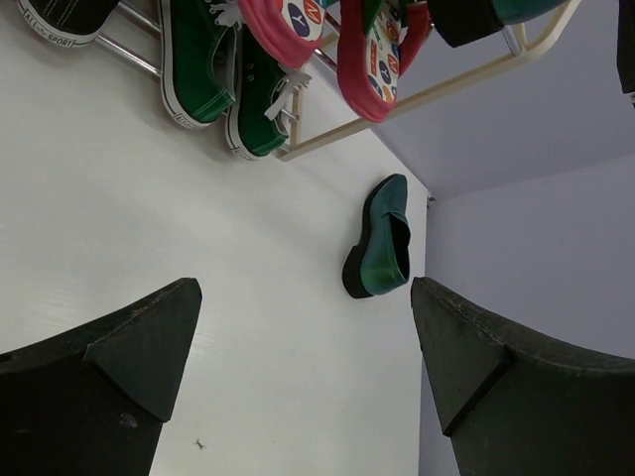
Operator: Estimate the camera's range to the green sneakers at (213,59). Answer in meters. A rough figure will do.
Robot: 0.45 m
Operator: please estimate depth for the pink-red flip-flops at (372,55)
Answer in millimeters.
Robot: 403 mm
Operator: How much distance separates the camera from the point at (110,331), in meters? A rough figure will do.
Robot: 0.09 m
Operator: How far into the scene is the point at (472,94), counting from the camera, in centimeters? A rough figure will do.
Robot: 74 cm
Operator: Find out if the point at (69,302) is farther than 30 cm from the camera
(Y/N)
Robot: Y
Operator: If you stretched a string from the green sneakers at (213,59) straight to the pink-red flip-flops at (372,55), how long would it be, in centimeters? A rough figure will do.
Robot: 18 cm
